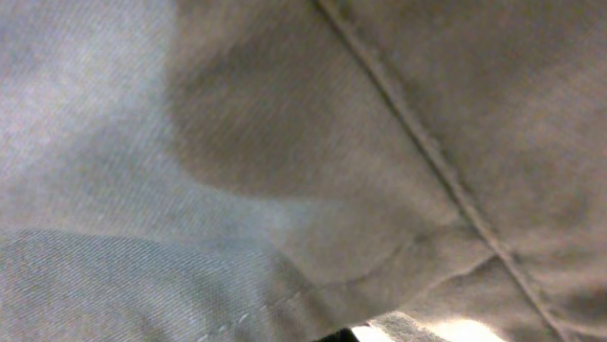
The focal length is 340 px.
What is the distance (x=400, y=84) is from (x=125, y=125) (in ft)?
0.179

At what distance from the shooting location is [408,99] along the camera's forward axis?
0.227ft

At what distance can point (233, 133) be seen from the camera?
0.219ft

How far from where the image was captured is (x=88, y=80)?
6.2 cm

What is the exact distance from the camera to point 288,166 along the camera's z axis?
70 mm

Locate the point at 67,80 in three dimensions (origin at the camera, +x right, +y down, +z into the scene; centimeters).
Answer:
(-4.4, -1.7, 6.2)

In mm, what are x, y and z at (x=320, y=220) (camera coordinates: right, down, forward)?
(4, 11, 75)

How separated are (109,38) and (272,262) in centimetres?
5.6

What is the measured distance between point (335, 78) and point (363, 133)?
0.012 meters

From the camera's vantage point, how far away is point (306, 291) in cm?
7.5

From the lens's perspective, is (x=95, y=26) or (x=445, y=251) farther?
(x=445, y=251)

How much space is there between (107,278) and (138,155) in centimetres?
3.4

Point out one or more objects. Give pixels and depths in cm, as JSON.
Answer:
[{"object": "clothes", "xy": [279, 141], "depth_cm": 6.8}]

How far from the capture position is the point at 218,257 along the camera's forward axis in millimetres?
79

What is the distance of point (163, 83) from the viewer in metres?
0.062

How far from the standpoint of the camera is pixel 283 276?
78 mm
